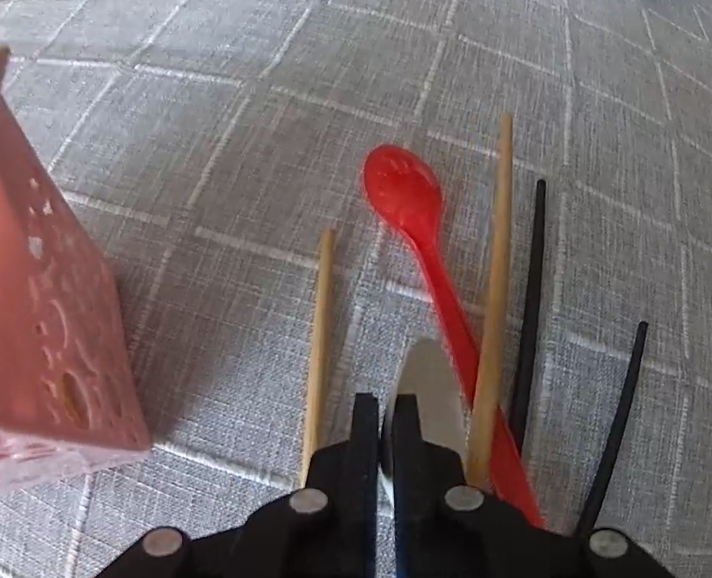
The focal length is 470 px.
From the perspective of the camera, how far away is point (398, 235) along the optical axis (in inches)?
6.55

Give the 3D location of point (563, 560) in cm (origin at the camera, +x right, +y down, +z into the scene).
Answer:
(3.4, 4.5, 6.2)

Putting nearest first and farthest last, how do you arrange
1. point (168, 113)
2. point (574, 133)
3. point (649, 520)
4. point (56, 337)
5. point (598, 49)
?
point (56, 337), point (649, 520), point (168, 113), point (574, 133), point (598, 49)

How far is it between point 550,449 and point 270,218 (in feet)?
0.418

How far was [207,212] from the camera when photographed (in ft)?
0.531

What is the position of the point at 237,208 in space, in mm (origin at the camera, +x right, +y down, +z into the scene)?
(-43, -29, 164)

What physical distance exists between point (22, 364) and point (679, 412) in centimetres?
21.1

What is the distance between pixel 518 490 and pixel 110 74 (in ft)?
0.785

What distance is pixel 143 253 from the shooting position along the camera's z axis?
0.154m

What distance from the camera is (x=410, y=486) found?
81 millimetres

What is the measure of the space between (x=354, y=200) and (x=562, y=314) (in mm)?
88

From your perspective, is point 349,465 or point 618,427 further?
point 618,427

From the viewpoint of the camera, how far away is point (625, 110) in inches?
8.20

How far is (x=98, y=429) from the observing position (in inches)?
3.68

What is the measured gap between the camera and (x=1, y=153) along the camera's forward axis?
0.067 m

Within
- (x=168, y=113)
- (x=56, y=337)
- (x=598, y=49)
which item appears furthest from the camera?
(x=598, y=49)

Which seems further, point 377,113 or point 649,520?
point 377,113

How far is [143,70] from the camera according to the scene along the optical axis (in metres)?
0.184

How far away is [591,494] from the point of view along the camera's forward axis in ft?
0.447

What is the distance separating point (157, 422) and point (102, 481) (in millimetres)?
29

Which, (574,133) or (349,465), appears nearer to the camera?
(349,465)

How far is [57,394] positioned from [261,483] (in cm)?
7.4

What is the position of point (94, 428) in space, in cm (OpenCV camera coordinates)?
(-6.0, 3.1, 9.1)
